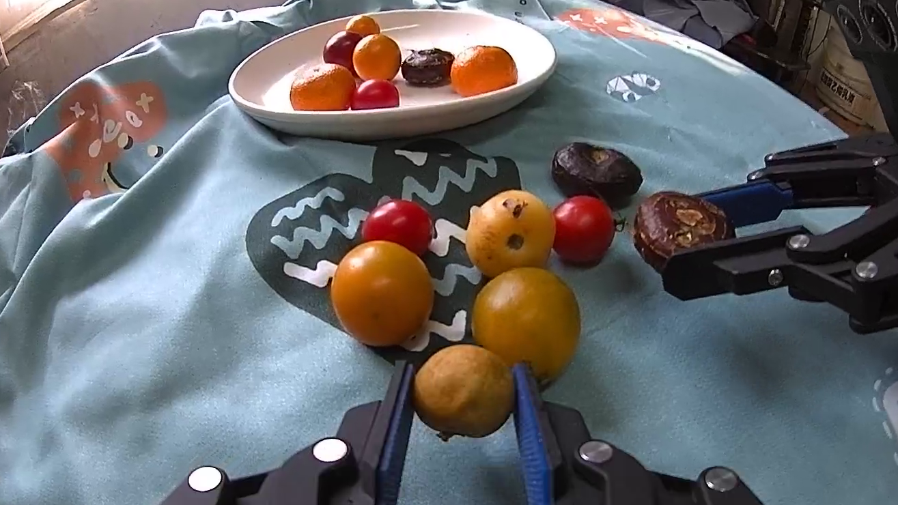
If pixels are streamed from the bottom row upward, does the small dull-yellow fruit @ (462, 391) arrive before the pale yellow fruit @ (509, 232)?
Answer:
yes
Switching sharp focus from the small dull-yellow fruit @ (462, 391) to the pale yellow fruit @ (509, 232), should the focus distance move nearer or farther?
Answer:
farther
